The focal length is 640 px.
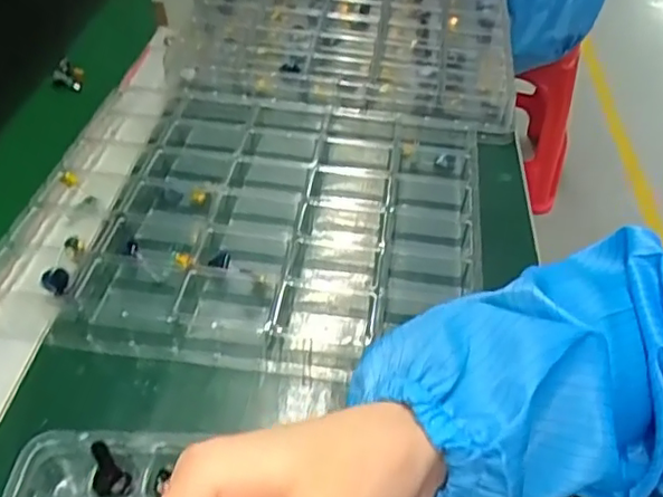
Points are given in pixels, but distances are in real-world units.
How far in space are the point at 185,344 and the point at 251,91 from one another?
0.847ft

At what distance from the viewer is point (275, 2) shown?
2.092ft

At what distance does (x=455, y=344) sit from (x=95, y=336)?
221 mm

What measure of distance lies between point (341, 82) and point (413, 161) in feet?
0.329

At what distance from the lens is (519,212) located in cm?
49.5

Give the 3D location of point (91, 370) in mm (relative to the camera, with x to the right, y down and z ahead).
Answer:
(-134, 68, 361)

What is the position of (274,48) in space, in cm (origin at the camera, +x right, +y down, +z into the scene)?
(-5.1, -18.0, 58.4)

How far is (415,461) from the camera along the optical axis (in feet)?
0.706

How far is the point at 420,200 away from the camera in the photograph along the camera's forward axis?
0.481m

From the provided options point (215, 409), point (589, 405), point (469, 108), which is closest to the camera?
point (589, 405)

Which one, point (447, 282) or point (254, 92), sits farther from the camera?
point (254, 92)

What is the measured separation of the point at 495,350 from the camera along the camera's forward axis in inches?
10.03

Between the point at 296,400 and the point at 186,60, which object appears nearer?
the point at 296,400

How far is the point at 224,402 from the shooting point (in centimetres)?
34.6

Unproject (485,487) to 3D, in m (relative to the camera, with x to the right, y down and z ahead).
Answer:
(0.056, 0.086, 0.227)

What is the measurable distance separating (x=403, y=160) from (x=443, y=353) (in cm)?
28.5

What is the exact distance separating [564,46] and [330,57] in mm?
972

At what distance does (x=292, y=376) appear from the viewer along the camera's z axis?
0.360 m

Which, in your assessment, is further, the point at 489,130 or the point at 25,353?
the point at 489,130

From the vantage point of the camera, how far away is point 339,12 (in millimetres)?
649

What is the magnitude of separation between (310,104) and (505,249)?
0.203 m

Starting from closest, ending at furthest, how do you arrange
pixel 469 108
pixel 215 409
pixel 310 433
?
1. pixel 310 433
2. pixel 215 409
3. pixel 469 108

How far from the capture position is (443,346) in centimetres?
25.1
